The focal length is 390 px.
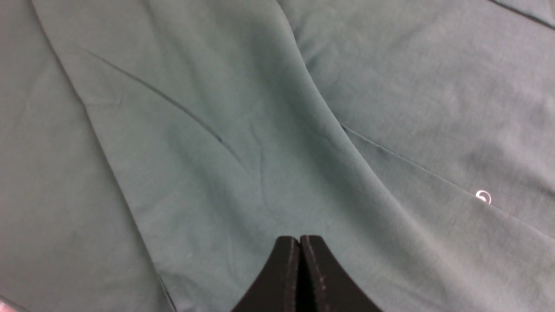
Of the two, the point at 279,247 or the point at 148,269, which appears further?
the point at 148,269

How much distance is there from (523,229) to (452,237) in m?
0.039

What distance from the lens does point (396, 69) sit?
25.7cm

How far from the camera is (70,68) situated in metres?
0.290

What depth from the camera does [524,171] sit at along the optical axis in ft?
0.762

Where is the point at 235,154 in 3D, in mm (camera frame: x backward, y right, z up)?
(-255, -33, 6)

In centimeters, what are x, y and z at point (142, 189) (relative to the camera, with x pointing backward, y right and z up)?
(-25.6, -9.3, -1.7)

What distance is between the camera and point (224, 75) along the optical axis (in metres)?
0.273

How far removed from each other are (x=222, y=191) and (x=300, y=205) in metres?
0.051

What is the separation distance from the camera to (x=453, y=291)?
21.6 centimetres

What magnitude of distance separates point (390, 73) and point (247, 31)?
10.4cm

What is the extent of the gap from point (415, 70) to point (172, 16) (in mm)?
178

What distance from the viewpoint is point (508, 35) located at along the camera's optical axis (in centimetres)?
25.5

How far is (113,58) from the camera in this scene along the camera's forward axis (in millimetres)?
287

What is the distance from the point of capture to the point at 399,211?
232mm

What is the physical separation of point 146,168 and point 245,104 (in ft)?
0.255

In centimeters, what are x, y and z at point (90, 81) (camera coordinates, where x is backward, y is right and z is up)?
(-28.4, -14.0, 5.9)

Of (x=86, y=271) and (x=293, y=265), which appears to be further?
(x=86, y=271)

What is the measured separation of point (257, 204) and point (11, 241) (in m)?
0.164

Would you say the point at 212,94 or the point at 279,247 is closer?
the point at 279,247

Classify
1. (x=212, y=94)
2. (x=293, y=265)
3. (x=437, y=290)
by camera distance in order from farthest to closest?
(x=212, y=94)
(x=437, y=290)
(x=293, y=265)

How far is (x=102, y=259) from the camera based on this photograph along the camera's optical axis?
0.807ft

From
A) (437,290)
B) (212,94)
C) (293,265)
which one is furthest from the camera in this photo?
(212,94)
